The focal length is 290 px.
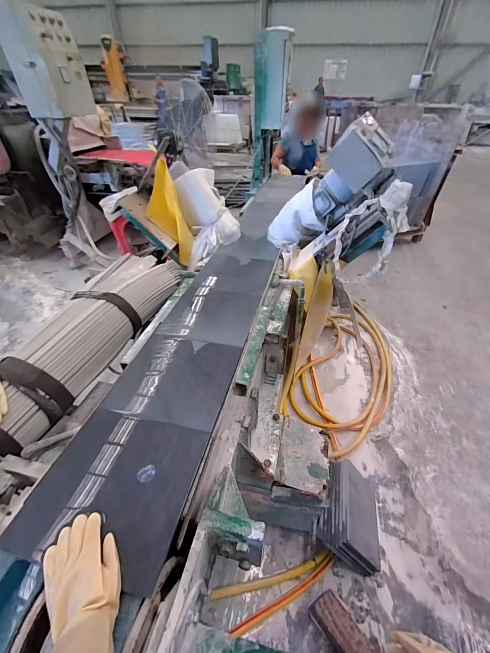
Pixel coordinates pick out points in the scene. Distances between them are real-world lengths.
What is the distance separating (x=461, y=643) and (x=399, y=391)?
1104 millimetres

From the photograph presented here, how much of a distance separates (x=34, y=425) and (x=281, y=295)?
37.94 inches

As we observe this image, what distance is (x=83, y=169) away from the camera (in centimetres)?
242.9

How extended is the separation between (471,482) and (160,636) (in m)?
1.543

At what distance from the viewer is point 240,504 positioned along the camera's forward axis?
69.8 centimetres

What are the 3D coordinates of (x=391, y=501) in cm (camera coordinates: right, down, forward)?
(66.9, 79.4, 124.8)

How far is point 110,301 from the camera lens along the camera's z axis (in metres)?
1.136

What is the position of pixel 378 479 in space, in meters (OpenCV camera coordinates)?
(0.637, 0.732, 1.322)

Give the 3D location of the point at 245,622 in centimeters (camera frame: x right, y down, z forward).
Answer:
(0.1, 101.4, 93.0)

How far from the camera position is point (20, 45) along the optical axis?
5.792 feet

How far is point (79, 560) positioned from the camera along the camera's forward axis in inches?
18.16

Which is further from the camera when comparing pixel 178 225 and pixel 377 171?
pixel 178 225

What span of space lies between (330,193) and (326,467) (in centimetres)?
114.2

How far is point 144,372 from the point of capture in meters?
0.847

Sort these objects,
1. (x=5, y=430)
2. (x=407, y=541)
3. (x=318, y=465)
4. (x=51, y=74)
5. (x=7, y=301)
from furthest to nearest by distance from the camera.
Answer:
(x=7, y=301)
(x=51, y=74)
(x=407, y=541)
(x=318, y=465)
(x=5, y=430)

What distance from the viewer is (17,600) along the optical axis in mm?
450

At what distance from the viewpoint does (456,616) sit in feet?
3.070

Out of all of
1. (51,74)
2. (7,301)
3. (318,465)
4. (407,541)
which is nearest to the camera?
(318,465)

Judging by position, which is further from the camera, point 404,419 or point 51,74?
point 51,74

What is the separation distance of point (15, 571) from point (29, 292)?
2.270m

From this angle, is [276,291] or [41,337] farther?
[276,291]

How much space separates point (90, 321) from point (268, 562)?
1.126 meters

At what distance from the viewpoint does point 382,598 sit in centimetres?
97.5
